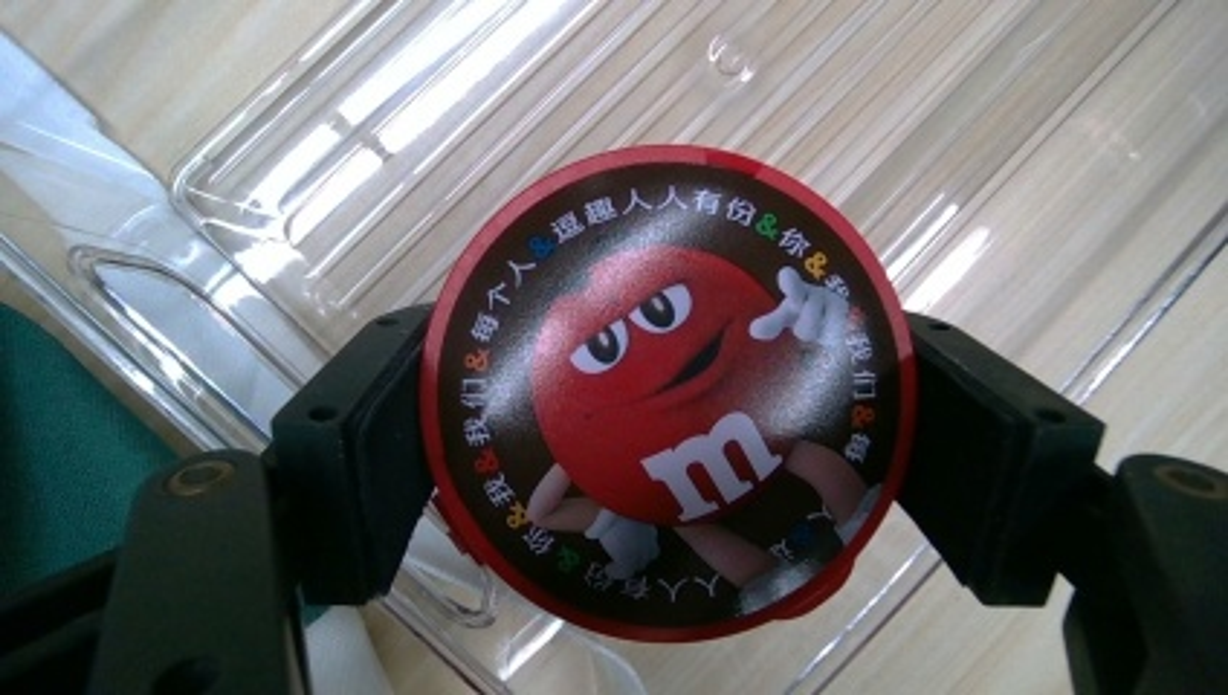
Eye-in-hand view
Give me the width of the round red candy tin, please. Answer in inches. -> about 2.5 inches
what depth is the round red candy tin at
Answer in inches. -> about 3.1 inches
